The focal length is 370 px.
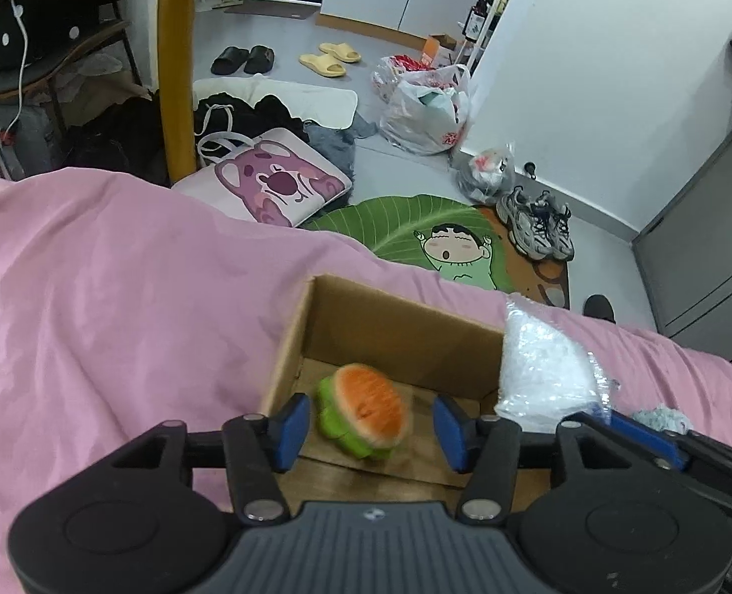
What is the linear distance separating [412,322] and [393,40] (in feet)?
7.32

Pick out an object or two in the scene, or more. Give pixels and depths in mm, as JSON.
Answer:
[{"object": "brown cardboard box", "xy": [401, 324], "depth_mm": 212}, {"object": "orange-green plush burger", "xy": [364, 411], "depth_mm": 205}]

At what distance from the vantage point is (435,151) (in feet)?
3.92

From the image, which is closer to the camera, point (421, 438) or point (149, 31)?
point (421, 438)

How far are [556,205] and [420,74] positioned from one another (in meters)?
0.62

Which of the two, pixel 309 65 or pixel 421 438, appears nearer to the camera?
pixel 421 438

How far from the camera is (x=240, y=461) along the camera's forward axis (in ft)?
0.25

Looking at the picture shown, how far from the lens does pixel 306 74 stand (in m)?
1.37

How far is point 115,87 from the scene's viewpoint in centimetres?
85.6

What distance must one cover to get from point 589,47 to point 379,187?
816 mm

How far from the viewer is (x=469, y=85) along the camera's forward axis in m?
1.11

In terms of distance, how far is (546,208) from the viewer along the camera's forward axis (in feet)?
3.39

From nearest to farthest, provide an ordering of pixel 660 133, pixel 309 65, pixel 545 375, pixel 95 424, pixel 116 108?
pixel 545 375, pixel 95 424, pixel 116 108, pixel 660 133, pixel 309 65

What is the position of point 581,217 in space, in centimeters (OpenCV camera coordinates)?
(85.3, -32.9, 128.1)

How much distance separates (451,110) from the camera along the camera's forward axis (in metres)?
1.02

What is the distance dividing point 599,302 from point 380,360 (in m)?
1.05

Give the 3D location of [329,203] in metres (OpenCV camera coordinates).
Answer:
(-0.092, -0.237, 0.913)

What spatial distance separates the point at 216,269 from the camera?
0.28 metres
